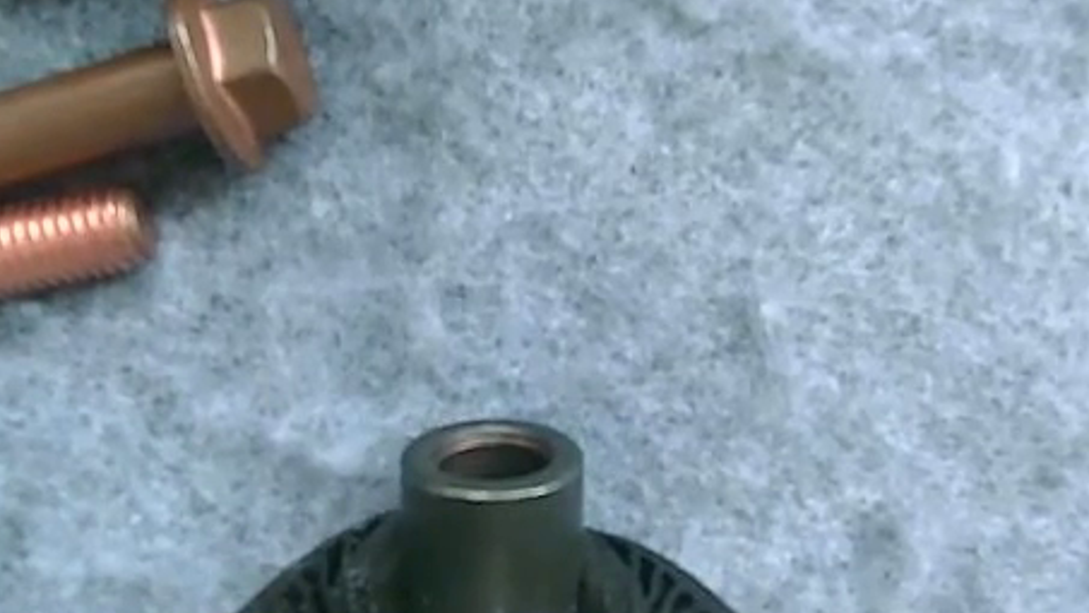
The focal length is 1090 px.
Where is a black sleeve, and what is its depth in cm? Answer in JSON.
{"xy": [486, 602], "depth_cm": 10.5}
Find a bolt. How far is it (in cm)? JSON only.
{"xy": [68, 121], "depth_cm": 11.7}
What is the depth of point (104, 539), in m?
0.13
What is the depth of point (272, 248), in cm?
13.1
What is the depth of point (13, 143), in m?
0.12
